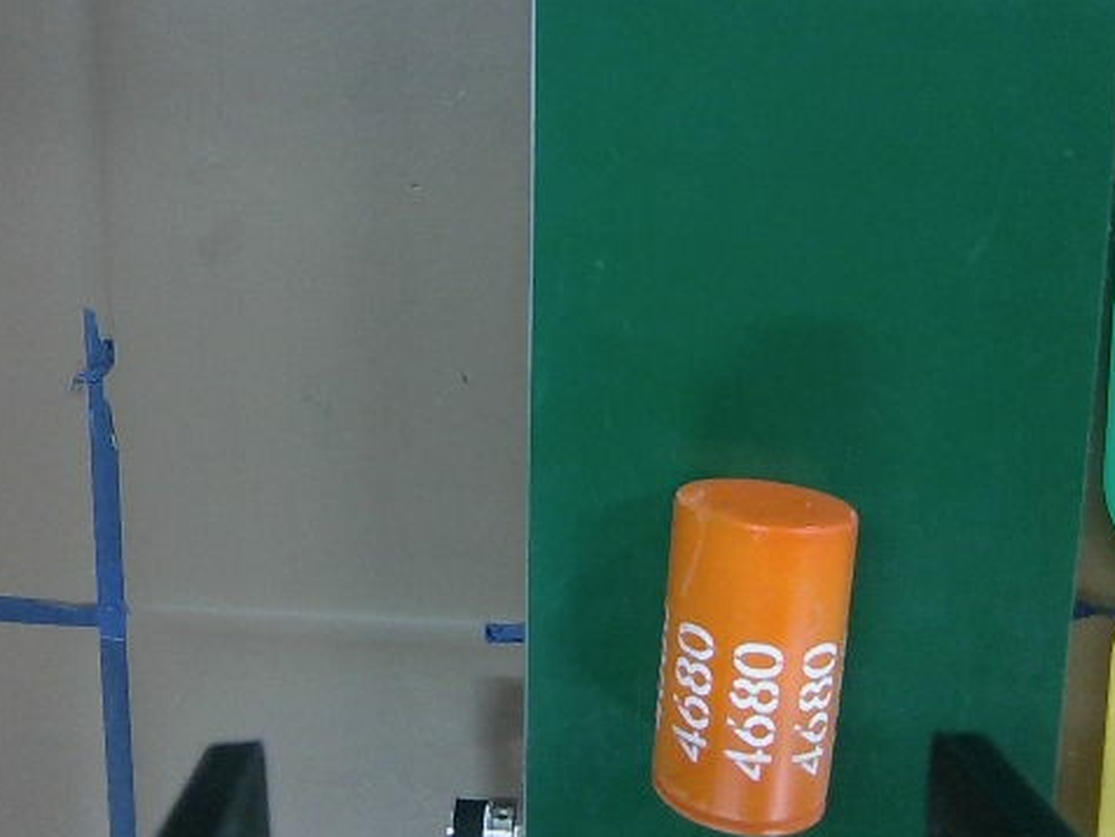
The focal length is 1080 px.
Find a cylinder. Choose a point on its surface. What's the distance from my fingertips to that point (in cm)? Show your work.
Where the fingertips would meet: pixel (594, 771), depth ≈ 16.0 cm
Cylinder: pixel (765, 548), depth ≈ 25.8 cm
Ahead = object depth - fingertip depth = 25.8 - 16.0 = 9.8 cm
Right of the fingertips ≈ 4.7 cm
Down from the fingertips ≈ -1.6 cm
Distance = √(ahead² + right² + down²) = √(9.8² + 4.7² + (-1.6)²) = 11.0 cm
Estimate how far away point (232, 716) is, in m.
0.397
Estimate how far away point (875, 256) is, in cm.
28.1
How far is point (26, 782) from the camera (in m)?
0.409
